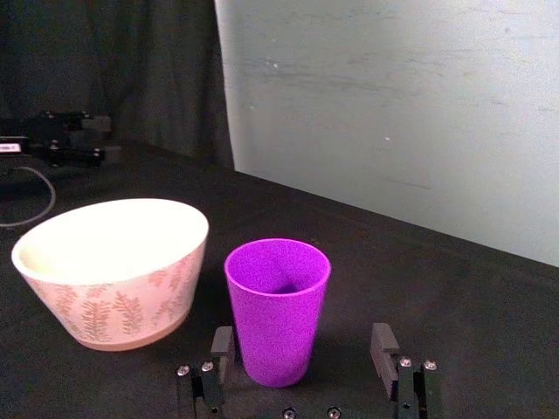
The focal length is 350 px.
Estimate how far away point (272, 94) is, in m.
0.901
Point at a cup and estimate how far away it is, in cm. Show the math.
Position in the image: (276, 275)
Edge pixels: (272, 238), (299, 380)
Size in pixels = √((299 − 272)² + (380 − 238)²) = 145 px
True size ≈ 9.8 cm
Depth = focal length × true size / size in pixels = 350 × 9.8 / 145 = 23.7 cm
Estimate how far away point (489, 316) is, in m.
0.296
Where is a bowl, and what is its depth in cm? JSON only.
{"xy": [113, 265], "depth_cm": 31.7}
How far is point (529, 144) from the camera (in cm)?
58.3
